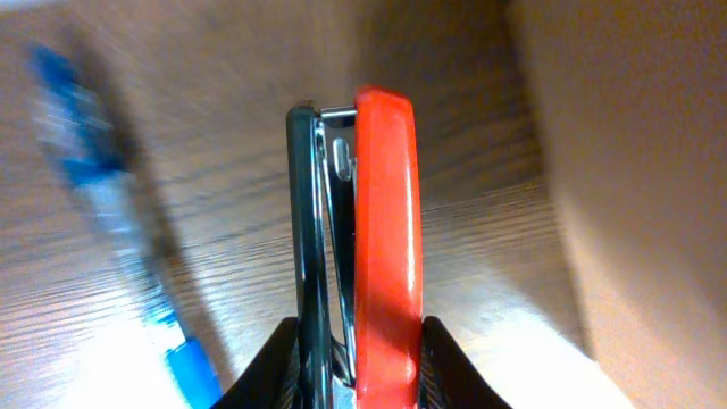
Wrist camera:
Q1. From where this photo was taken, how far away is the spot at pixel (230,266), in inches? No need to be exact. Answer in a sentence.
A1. The estimated depth of the spot at pixel (230,266) from the camera is 5 inches.

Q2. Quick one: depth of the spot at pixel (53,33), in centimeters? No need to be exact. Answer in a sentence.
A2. The spot at pixel (53,33) lies at roughly 9 centimeters from the camera.

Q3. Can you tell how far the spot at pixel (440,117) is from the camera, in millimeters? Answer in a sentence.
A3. From the viewpoint of this photo, the spot at pixel (440,117) is 105 millimeters away.

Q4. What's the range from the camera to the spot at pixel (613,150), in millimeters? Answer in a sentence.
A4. The camera sees the spot at pixel (613,150) at a depth of 111 millimeters.

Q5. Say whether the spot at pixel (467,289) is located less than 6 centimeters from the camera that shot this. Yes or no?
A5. No

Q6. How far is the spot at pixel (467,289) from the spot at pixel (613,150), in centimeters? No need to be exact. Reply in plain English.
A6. Straight-line distance, the spot at pixel (467,289) to the spot at pixel (613,150): 6 centimeters.

